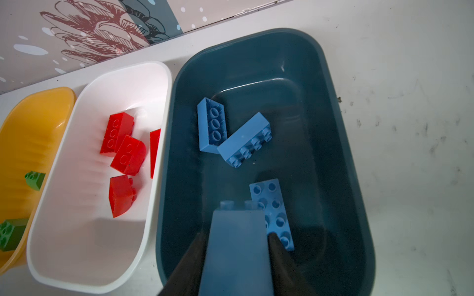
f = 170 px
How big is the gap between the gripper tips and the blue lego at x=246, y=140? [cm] 10.8
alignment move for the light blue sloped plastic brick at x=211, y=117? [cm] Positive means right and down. [-3.0, -2.0]
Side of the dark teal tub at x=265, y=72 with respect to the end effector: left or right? right
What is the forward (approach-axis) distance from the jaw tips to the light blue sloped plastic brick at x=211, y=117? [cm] 14.6
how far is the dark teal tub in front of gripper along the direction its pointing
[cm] 17.8
